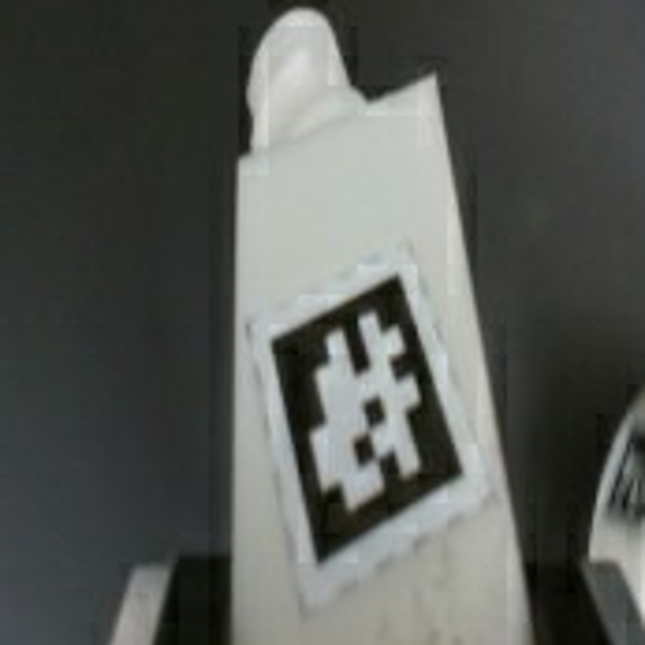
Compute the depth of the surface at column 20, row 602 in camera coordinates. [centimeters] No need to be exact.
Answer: 19
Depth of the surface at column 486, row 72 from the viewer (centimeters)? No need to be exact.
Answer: 22
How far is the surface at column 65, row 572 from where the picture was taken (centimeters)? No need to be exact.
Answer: 20
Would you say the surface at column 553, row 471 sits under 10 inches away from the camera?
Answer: yes
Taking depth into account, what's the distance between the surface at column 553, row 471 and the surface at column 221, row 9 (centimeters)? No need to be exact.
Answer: 15
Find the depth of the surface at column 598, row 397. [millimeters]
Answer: 215
